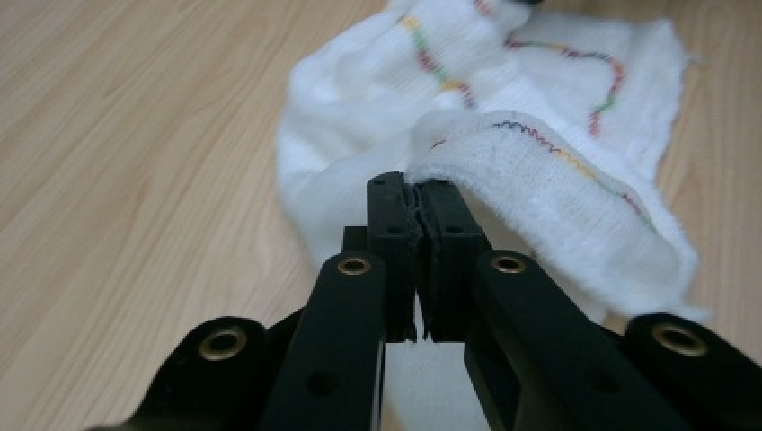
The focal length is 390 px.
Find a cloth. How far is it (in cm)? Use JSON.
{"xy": [498, 97], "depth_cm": 17.9}
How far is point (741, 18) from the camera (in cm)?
19.4
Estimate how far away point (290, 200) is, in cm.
16.9
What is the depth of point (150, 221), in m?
0.182
